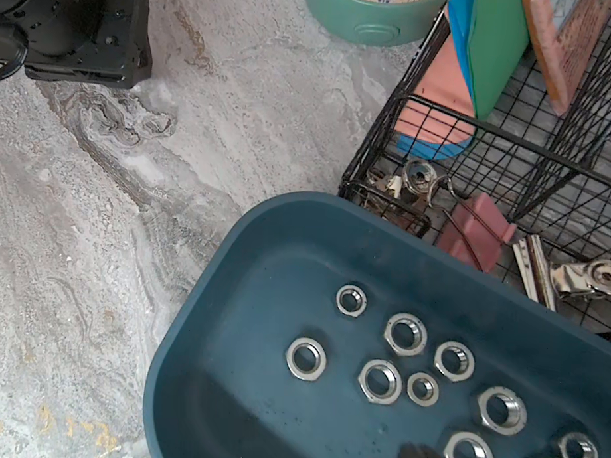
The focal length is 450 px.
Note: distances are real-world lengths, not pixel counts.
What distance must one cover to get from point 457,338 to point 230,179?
0.174 metres

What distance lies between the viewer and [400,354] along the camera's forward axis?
29.4cm

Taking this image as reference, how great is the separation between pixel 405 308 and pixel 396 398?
5.2cm

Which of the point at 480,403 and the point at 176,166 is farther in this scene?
the point at 176,166

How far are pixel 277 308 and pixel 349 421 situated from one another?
0.243 feet

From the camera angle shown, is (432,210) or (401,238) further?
(432,210)

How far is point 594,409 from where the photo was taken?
28.9 cm

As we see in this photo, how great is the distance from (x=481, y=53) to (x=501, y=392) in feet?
0.576

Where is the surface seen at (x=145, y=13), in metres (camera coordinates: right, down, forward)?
(-0.097, -0.122, 0.252)

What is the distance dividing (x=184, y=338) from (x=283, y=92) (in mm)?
197

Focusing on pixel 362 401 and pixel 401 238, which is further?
pixel 362 401

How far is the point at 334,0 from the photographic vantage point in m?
0.344

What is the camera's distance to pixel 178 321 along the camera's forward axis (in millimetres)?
229

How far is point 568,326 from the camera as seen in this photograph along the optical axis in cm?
24.9

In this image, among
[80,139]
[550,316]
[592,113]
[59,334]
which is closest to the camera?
[550,316]

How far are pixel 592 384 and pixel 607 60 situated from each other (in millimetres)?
216

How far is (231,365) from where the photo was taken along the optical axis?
284mm

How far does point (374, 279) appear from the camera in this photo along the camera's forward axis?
1.001ft

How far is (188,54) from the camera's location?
356 millimetres

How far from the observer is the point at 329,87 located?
355 mm

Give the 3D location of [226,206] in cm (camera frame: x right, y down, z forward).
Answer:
(-6.0, -1.6, 31.9)

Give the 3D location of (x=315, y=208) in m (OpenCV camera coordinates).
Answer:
(0.003, -0.012, 0.265)

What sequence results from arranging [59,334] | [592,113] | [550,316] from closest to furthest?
1. [550,316]
2. [59,334]
3. [592,113]
